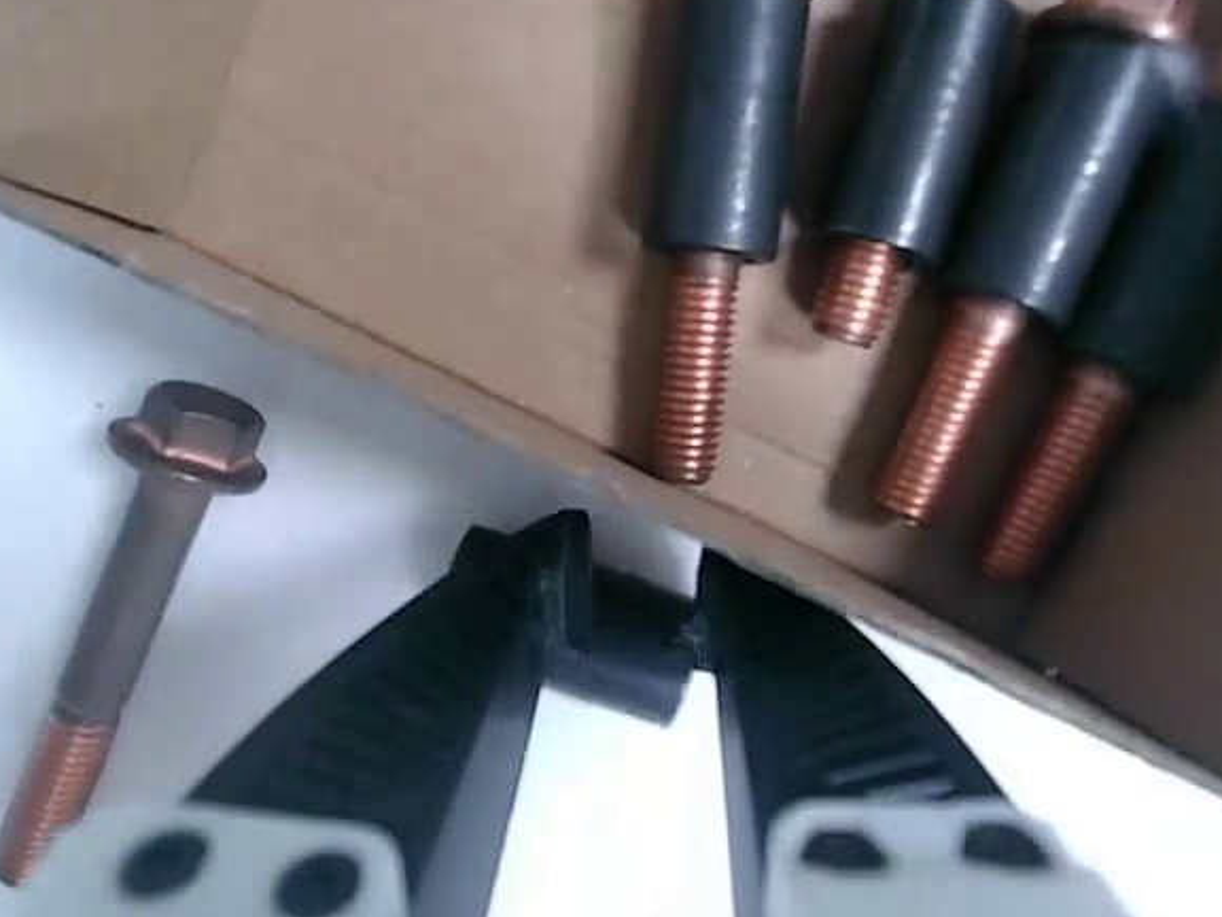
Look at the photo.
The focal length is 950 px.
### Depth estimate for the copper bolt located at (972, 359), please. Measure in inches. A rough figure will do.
5

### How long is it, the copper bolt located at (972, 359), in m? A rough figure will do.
0.03

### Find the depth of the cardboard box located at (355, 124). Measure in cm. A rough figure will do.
13

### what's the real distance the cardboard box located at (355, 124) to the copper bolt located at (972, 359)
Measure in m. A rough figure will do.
0.09

